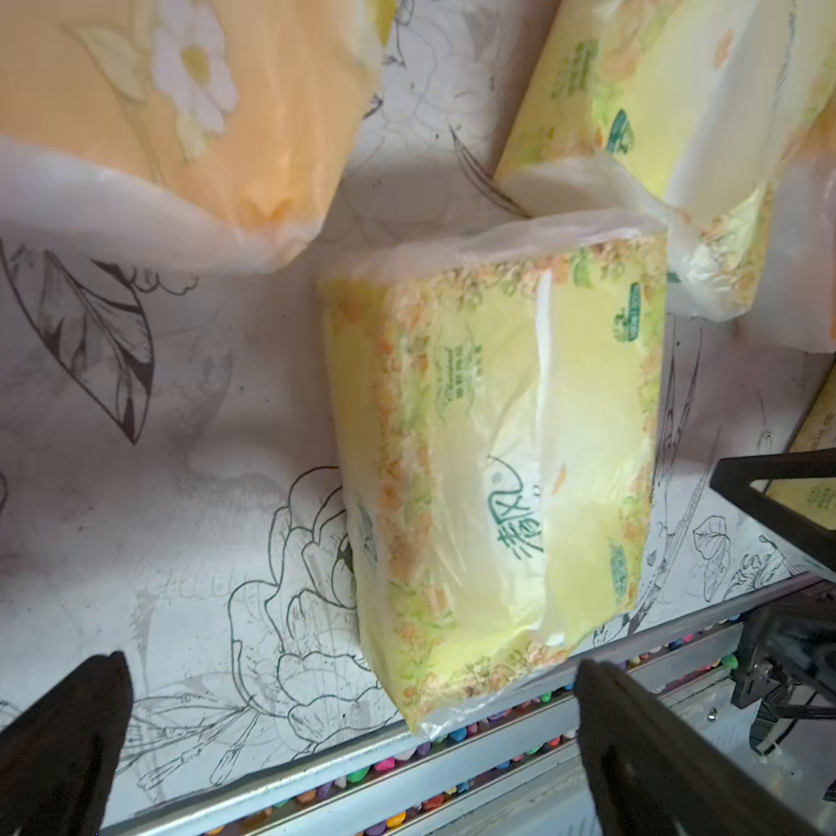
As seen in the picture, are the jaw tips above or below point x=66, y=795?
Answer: above
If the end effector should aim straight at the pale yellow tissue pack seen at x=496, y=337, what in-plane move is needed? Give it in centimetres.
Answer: 3.3 cm to the right; 5.3 cm up
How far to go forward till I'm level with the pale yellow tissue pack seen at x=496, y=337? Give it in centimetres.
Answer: 4.6 cm
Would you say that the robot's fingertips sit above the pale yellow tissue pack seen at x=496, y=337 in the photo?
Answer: no
